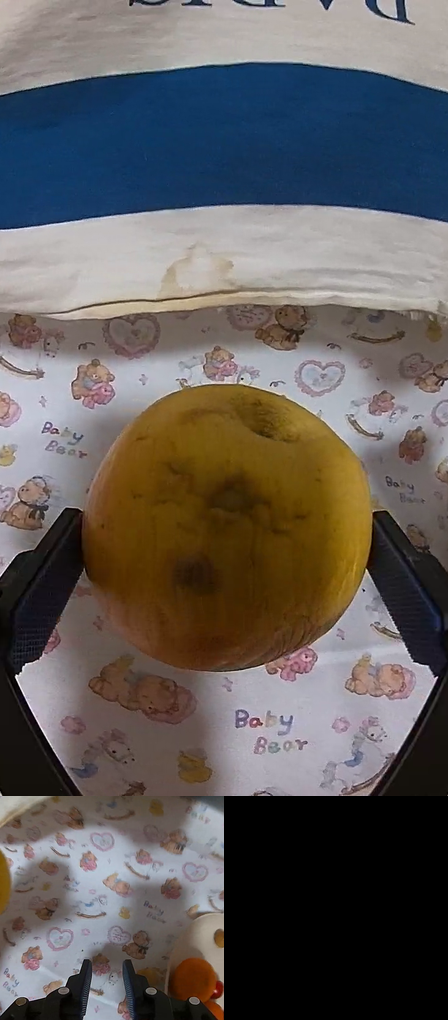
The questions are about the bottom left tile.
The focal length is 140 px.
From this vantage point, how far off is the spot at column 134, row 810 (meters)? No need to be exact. 0.13
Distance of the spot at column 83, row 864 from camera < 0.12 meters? No
